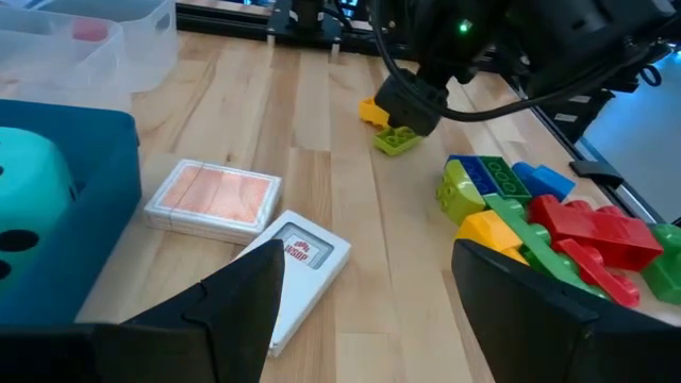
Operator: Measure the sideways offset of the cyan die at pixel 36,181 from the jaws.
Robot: 17.4 centimetres left, approximately.
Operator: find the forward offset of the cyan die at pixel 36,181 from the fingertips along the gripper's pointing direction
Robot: Still 7.6 centimetres.
